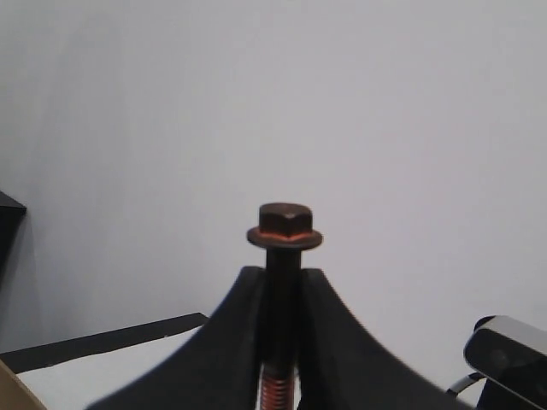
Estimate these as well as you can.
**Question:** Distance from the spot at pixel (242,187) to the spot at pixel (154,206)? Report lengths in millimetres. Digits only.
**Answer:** 271

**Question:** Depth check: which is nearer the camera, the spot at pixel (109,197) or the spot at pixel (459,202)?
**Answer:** spot at pixel (459,202)

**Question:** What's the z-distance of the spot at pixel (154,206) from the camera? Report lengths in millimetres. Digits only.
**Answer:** 1056

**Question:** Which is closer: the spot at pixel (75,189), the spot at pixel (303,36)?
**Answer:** spot at pixel (303,36)

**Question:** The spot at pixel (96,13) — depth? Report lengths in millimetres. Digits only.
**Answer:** 1216

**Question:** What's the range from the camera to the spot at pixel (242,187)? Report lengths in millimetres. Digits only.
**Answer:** 919

